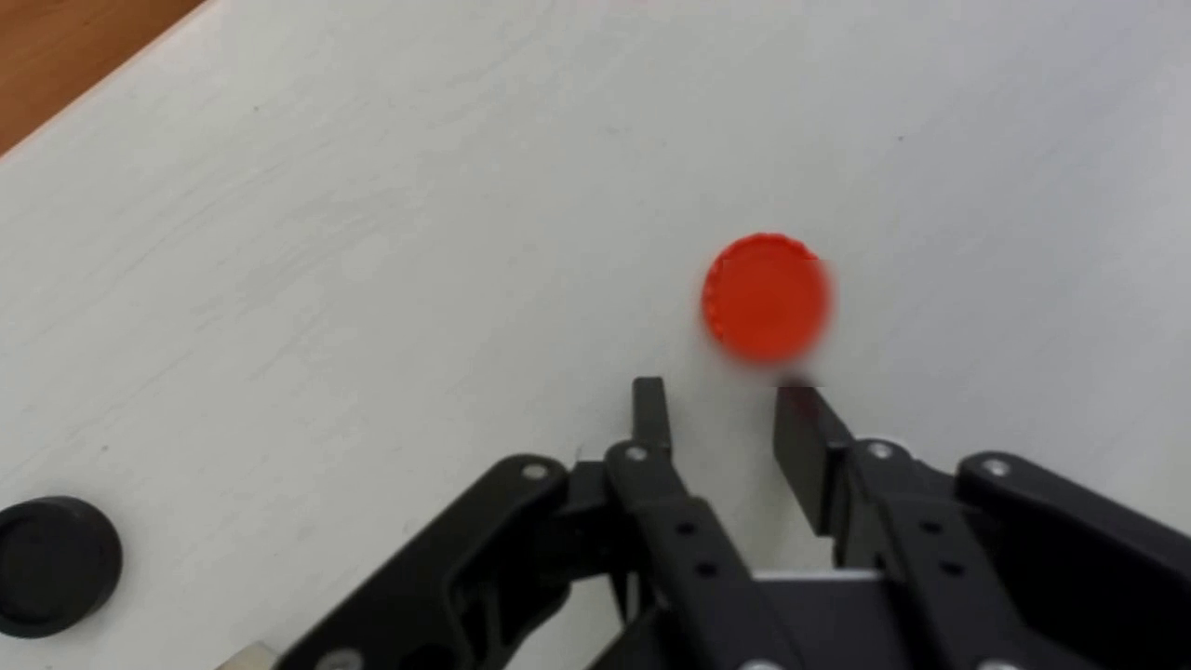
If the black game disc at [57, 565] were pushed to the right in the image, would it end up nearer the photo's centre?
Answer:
yes
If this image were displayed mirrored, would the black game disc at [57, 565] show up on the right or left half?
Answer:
right
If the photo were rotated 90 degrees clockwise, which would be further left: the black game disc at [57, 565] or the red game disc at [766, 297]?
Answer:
the black game disc
